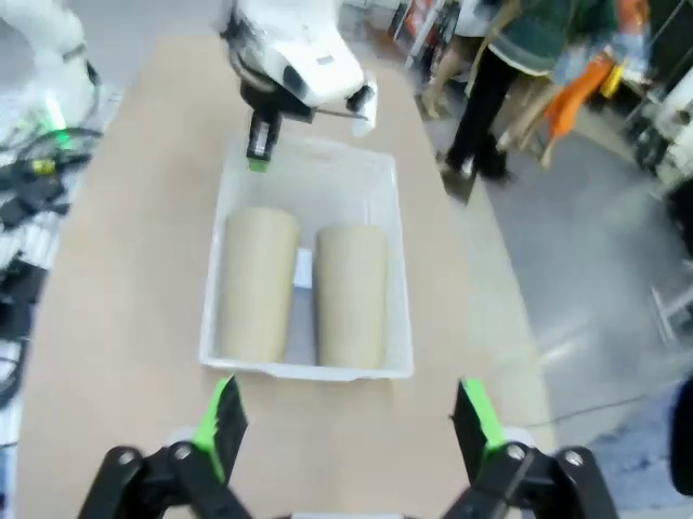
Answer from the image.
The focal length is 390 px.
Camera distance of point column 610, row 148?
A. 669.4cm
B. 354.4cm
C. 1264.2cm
B
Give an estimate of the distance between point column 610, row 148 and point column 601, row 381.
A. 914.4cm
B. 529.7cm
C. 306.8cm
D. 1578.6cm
C
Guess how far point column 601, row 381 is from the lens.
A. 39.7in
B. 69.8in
B
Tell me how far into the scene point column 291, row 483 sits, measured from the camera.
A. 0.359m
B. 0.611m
A
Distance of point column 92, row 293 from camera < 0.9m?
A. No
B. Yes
B
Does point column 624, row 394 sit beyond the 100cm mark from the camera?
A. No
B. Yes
B
